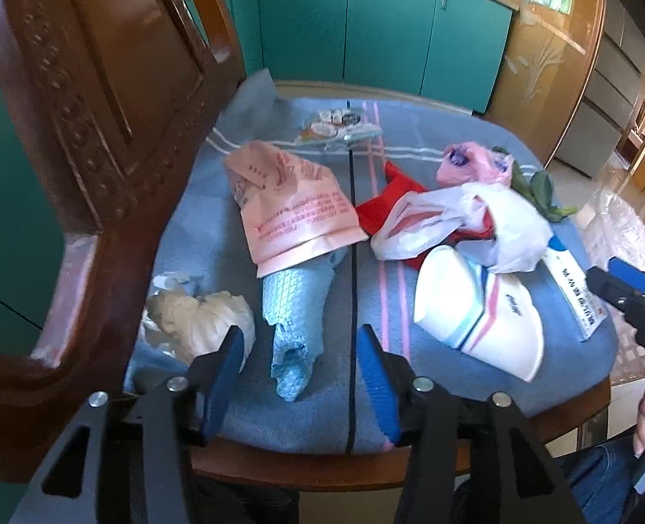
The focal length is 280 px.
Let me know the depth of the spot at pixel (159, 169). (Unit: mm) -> The camera is 134mm from the spot at pixel (159, 169).
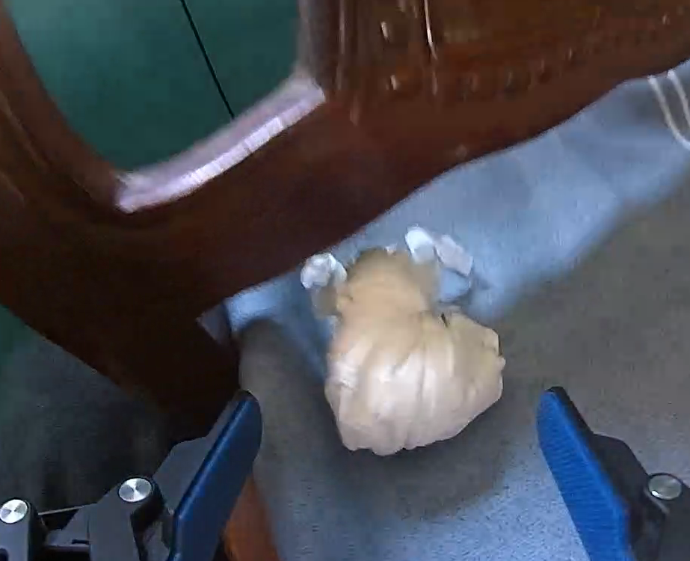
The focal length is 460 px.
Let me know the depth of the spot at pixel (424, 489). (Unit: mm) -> The camera is 135mm from the spot at pixel (424, 489).
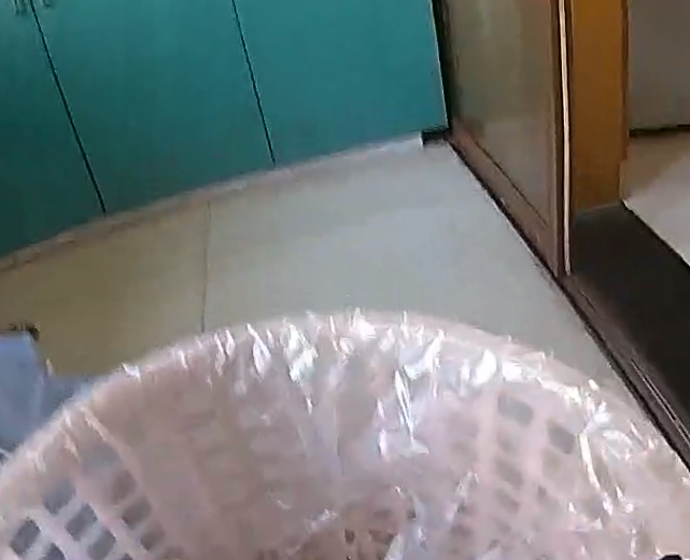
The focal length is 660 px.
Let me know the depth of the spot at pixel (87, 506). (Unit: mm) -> The camera is 260mm from the spot at pixel (87, 506).
